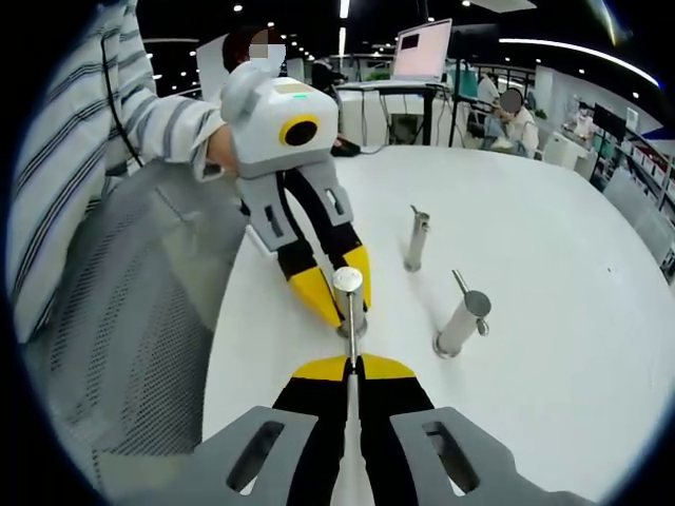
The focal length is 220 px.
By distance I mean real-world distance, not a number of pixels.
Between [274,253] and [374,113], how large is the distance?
1.961m

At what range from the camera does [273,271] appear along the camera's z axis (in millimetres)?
234

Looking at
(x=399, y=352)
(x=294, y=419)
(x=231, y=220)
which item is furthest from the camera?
(x=231, y=220)

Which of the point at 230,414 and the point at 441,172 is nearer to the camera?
the point at 230,414

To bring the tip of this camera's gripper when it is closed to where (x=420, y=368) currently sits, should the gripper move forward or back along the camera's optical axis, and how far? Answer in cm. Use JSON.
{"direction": "forward", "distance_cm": 2.7}

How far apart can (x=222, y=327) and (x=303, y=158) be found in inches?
6.73

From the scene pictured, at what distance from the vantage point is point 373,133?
178.8 cm

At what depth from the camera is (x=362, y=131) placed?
6.011ft

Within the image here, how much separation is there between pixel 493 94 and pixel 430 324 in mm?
4023

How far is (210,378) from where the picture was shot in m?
0.147

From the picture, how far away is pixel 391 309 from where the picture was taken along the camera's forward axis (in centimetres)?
19.3

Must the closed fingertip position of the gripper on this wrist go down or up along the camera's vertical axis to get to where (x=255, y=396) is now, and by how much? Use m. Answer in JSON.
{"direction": "down", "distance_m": 0.048}

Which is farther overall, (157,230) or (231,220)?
(231,220)

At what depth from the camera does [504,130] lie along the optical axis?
1.415 meters

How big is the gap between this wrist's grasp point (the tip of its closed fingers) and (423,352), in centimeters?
6.8

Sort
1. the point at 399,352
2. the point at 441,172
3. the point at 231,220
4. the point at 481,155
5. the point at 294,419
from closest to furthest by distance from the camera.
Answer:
the point at 294,419 < the point at 399,352 < the point at 231,220 < the point at 441,172 < the point at 481,155

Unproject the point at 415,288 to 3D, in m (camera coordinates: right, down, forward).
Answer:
(0.064, 0.030, 0.208)

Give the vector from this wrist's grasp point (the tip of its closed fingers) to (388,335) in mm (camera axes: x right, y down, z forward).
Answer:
(29, 3, 50)

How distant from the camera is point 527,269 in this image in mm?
210

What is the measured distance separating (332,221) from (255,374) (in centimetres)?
13.9

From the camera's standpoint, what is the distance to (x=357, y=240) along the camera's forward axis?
0.565ft

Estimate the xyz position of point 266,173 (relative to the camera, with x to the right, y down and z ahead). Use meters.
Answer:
(-0.062, -0.063, 0.151)

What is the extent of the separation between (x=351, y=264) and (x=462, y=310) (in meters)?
0.085

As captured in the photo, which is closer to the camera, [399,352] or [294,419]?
[294,419]

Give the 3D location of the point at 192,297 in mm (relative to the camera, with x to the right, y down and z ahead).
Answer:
(-175, 45, 203)

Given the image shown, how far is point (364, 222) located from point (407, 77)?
668mm

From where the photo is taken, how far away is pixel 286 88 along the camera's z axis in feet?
0.358
